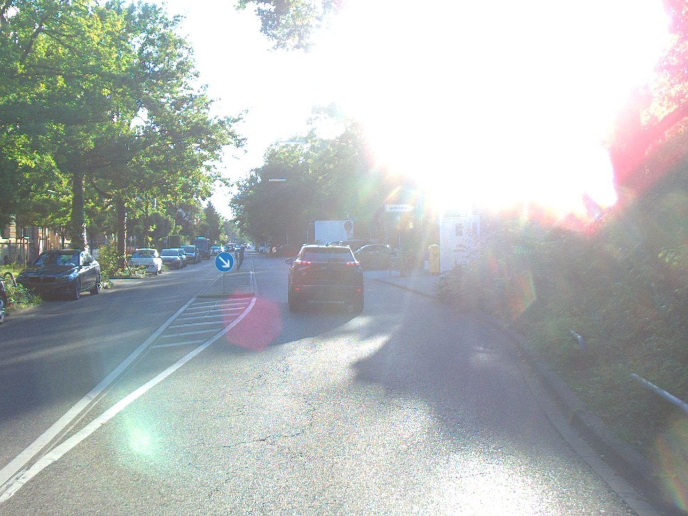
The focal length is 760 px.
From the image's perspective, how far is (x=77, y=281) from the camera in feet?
75.9

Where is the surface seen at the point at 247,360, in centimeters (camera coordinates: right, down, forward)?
(-130, 132, 1023)

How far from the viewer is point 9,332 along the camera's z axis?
563 inches

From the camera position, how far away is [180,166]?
3948 cm

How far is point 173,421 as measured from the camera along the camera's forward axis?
22.0ft

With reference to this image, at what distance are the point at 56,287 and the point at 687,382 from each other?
19.5 metres

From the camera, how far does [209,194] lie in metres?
38.2

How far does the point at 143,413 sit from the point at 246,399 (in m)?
1.12

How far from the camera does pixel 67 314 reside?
18.2m

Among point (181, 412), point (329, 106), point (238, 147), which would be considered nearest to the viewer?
point (181, 412)

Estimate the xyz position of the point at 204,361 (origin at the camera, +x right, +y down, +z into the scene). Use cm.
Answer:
(-186, 131, 1002)

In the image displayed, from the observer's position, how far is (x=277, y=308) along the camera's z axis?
18388 mm

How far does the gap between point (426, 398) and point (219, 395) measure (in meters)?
2.16

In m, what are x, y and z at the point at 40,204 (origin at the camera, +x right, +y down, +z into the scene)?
(-17.29, -2.90, 42.67)

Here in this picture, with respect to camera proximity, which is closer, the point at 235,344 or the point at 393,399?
the point at 393,399

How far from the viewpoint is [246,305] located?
62.9 ft

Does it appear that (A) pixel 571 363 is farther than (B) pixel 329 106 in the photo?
No

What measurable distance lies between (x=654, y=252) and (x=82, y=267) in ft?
61.1

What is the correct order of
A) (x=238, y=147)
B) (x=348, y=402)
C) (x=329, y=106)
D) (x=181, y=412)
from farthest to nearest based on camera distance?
(x=329, y=106) > (x=238, y=147) > (x=348, y=402) > (x=181, y=412)

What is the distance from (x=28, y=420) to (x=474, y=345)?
7138mm

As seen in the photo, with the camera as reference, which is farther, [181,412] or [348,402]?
[348,402]

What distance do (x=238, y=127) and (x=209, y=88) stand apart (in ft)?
9.16

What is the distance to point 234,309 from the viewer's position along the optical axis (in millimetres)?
17697
